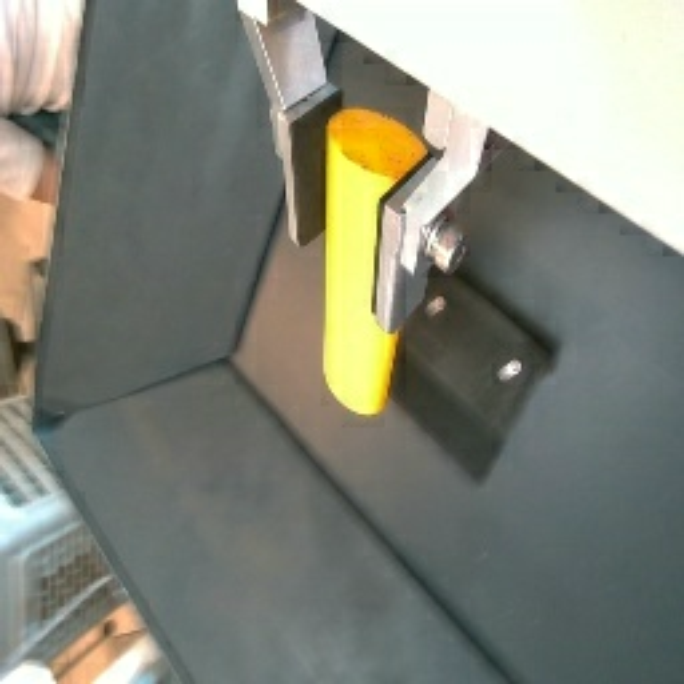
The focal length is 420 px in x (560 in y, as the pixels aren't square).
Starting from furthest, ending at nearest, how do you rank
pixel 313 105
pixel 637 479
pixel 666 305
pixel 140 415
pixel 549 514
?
pixel 140 415
pixel 549 514
pixel 637 479
pixel 666 305
pixel 313 105

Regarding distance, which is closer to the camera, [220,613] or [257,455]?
[220,613]

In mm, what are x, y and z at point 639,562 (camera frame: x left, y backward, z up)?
(-244, -330, -132)

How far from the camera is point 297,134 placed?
0.13 metres

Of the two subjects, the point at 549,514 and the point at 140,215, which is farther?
the point at 140,215

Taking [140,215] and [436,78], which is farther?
[140,215]

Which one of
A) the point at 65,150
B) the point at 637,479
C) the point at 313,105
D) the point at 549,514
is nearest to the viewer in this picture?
the point at 313,105

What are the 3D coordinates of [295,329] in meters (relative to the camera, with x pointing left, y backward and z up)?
(0.044, -0.471, 0.010)

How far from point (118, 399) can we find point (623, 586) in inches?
21.49

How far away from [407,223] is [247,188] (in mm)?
367

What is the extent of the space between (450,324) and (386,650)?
0.24 meters

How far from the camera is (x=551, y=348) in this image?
13.51 inches

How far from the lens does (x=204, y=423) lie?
1.634 feet

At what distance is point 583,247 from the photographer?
1.063 ft

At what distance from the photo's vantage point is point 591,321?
1.074 feet

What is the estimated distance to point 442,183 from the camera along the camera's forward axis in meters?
0.10

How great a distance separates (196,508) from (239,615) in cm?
9.8

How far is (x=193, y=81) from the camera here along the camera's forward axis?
0.39 m

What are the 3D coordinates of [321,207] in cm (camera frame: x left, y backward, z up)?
(0.4, -14.7, 3.6)

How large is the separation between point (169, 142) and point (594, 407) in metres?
0.43

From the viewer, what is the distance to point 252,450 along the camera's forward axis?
1.582 feet

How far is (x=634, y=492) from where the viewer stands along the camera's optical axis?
32.6 cm

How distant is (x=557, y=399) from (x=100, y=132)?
17.97 inches
